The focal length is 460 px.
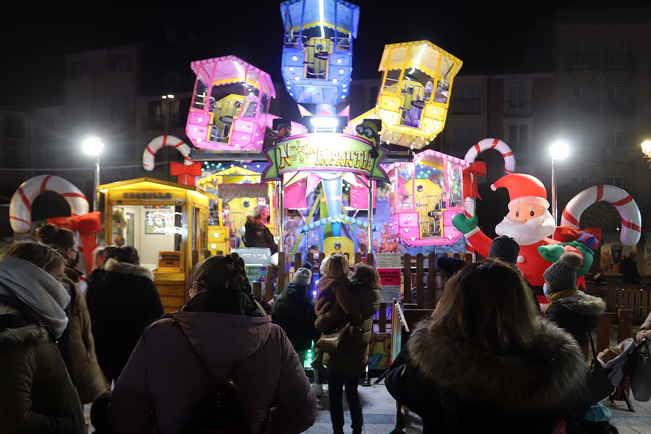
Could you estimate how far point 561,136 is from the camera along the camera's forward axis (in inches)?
1155

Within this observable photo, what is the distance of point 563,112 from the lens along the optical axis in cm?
2960

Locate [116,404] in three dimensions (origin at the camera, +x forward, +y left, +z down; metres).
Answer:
(1.95, 0.91, 0.82)

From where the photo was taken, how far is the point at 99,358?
4.48m

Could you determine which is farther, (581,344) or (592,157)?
(592,157)

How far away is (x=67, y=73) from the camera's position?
119 ft

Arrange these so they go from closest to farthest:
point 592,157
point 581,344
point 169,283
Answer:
point 581,344 → point 169,283 → point 592,157

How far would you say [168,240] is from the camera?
12497 mm

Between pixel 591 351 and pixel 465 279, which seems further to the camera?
pixel 591 351

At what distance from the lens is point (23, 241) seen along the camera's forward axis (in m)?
2.40

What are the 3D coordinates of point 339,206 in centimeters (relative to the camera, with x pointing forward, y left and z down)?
(1285, -39, -26)

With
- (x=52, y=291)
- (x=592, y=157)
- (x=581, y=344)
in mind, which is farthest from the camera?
(x=592, y=157)

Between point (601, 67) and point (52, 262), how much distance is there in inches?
1371

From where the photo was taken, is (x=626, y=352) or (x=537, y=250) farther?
(x=537, y=250)

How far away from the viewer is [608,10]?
30.2 m

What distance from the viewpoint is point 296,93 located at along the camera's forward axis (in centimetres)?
1313

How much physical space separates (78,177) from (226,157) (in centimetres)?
2549

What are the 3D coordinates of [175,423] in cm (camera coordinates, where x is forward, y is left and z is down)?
(187, 63, 87)

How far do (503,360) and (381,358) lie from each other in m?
6.22

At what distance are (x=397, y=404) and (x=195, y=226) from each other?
8.18 meters

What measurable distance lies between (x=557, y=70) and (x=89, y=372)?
108 ft

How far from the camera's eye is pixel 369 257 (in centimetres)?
925

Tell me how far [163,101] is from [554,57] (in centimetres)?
2616
